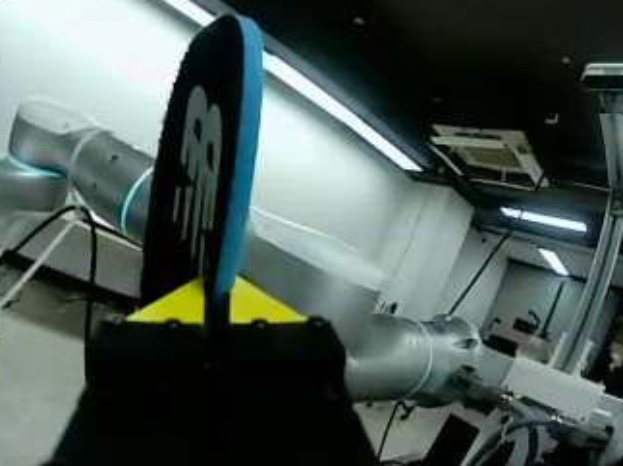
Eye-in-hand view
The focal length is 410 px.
Query: How far does the point at (10, 334) lie from the point of view of this shot, in m? Just the number.
Result: 1.9
Query: How far does the point at (390, 49) lie from the point of view of this shot, in m? Just the number.
Result: 3.6
Query: How far does the point at (80, 35) lie from the point of view of this shot, in m? Just the number.
Result: 2.4
Query: How far does the point at (465, 64) lie from the point of view of this shot, in m? Just the number.
Result: 3.4
Query: How far does the point at (367, 131) lie from the point of view of this shot, in m? Just the number.
Result: 4.1
Query: How far does the point at (35, 83) lie from the point of view of this shot, in m? Just the number.
Result: 2.3
